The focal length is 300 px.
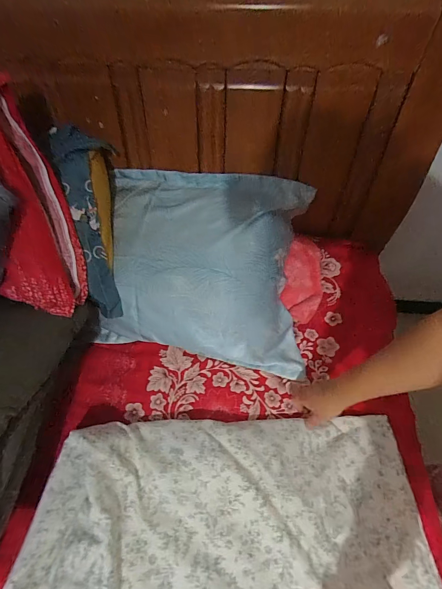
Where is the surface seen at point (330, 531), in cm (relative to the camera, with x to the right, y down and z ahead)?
(18.1, 39.3, 50.0)

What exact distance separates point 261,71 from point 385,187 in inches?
17.70

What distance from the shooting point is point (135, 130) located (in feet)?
2.65

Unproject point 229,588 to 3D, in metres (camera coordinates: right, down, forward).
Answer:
(0.013, 0.469, 0.482)

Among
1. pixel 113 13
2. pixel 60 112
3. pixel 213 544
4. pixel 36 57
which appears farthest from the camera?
pixel 60 112

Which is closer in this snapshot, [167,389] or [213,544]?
[213,544]

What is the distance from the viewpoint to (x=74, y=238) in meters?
0.64

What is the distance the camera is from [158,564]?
500 mm

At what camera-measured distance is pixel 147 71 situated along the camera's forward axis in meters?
0.65

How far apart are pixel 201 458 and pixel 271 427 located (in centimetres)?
15.3

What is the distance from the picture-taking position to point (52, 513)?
0.53 meters

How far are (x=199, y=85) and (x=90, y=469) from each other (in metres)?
0.77

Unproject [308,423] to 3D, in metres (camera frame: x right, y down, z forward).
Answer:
(0.177, 0.260, 0.607)

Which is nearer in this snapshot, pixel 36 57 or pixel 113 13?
pixel 113 13

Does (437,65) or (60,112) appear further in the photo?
(60,112)

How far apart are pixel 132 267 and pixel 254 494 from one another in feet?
1.68

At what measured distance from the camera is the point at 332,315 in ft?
2.55

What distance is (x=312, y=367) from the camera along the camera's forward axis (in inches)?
27.79

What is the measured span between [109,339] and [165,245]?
275 millimetres

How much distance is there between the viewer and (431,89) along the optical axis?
632 mm

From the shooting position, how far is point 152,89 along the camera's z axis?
673 millimetres

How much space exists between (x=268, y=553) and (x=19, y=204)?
0.75 metres

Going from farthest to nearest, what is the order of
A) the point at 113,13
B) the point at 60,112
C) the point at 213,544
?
1. the point at 60,112
2. the point at 113,13
3. the point at 213,544
